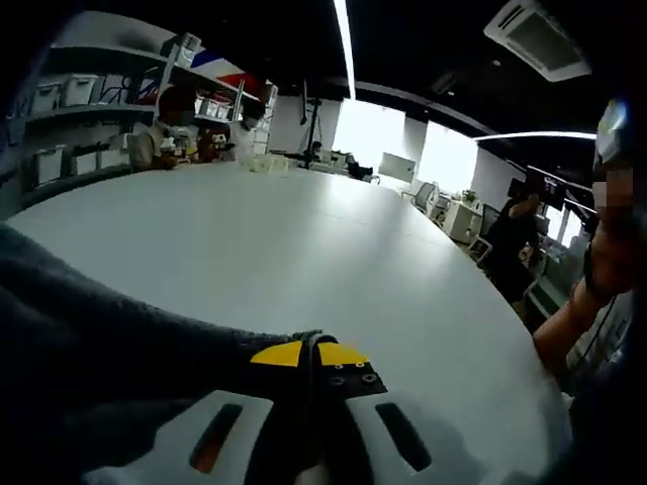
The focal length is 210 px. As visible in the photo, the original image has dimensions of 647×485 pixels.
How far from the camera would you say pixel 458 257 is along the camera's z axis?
1.064 feet

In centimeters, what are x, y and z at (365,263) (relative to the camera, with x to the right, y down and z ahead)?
(4.9, 2.1, 23.7)

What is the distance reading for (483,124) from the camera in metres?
2.688

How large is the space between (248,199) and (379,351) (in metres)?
0.358

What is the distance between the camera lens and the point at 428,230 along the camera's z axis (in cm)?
44.4

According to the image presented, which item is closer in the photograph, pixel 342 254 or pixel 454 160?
pixel 342 254

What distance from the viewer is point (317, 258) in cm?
22.7

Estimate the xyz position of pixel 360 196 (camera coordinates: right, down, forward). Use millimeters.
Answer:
(124, -153, 669)

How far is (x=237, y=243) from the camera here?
0.222 metres

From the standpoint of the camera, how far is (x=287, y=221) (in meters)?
0.314

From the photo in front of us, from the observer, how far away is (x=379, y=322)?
150 millimetres

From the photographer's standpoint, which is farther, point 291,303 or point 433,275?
point 433,275

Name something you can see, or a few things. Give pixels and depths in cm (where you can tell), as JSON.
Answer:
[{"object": "dark grey towel", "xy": [91, 353]}, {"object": "white tabletop", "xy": [335, 253], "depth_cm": 24.8}]

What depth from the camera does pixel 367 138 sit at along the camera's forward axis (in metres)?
3.650

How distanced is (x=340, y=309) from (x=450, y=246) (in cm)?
33.1

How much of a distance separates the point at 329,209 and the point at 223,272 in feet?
0.975

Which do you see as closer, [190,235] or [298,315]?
[298,315]

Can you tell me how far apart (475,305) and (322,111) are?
4.340 meters
